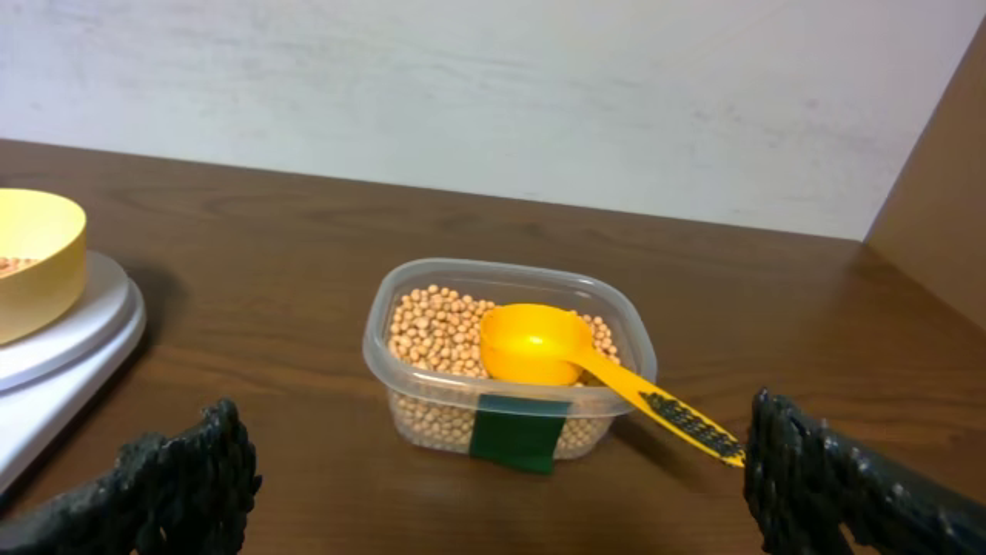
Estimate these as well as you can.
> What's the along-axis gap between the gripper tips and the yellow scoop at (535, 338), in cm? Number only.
18
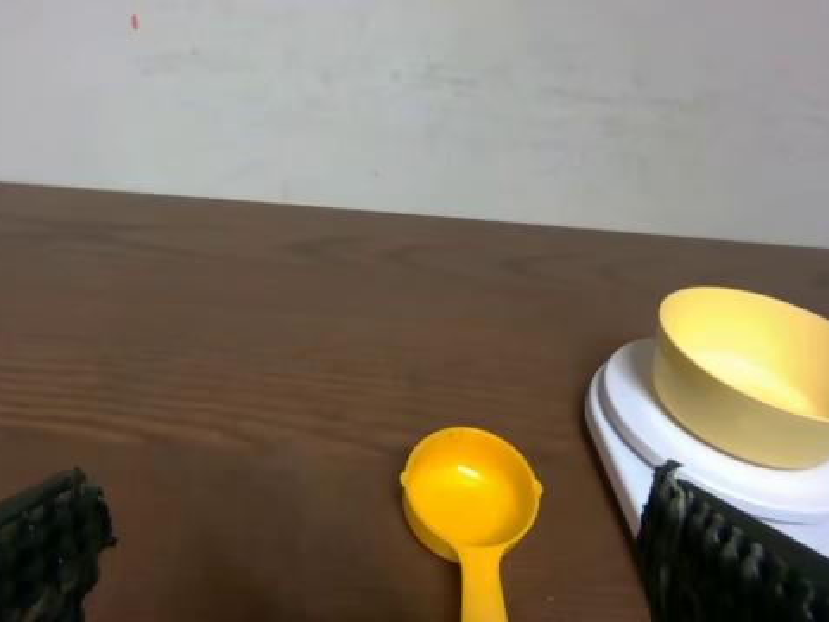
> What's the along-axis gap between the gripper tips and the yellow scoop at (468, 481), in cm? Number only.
15
